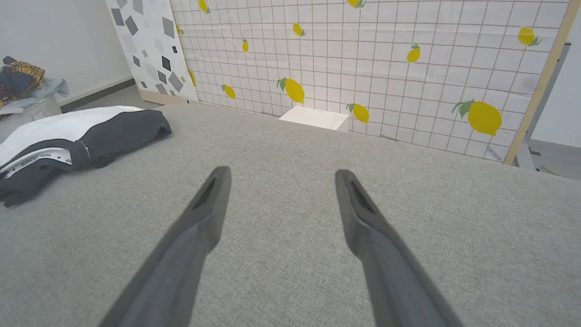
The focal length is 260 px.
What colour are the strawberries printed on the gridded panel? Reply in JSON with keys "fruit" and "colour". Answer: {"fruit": "lemons, not strawberries", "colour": "yellow"}
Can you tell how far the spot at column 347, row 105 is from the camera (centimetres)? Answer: 91.7cm
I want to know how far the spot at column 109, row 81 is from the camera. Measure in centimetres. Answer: 176.0cm
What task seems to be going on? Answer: Perhaps handling or folding clothes
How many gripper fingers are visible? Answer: Two fingers
